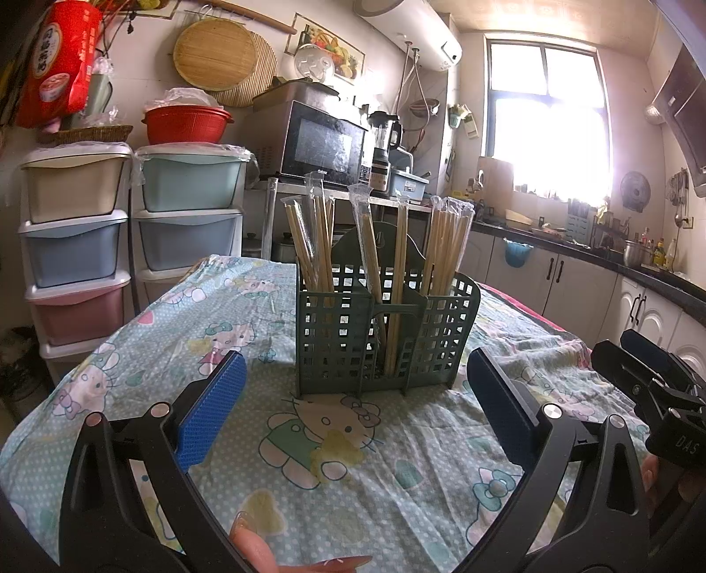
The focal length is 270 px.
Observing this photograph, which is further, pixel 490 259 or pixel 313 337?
pixel 490 259

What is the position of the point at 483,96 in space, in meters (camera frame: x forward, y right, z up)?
(1.709, 1.107, 1.563)

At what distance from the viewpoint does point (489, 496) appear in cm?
13.3

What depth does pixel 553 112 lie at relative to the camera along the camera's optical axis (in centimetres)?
145.0

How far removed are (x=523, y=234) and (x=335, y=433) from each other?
152.7 cm

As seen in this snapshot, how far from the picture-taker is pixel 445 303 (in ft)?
0.793

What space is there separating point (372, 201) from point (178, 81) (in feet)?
3.158

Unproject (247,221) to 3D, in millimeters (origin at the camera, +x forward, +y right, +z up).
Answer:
(1080, -446, 256)

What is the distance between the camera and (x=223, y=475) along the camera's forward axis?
13.5cm

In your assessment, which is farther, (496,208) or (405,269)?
(496,208)

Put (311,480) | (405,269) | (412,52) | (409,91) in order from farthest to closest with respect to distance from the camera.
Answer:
(409,91) → (412,52) → (405,269) → (311,480)

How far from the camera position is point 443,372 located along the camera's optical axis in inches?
10.58

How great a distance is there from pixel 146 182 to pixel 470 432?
80.0 cm

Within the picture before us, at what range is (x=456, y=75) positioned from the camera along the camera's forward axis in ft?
5.512

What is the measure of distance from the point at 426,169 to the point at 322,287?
1.896m

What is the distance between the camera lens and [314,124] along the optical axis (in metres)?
0.810

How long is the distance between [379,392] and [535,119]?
2.466 meters

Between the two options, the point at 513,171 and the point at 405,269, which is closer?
the point at 405,269

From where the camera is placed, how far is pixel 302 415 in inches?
8.34

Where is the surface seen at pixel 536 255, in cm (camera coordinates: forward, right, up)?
(127.0, 103.0, 14.5)

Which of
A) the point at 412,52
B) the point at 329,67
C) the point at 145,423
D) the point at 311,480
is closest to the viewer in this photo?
the point at 145,423

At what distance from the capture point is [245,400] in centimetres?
21.5

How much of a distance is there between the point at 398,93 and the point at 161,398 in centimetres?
204.2
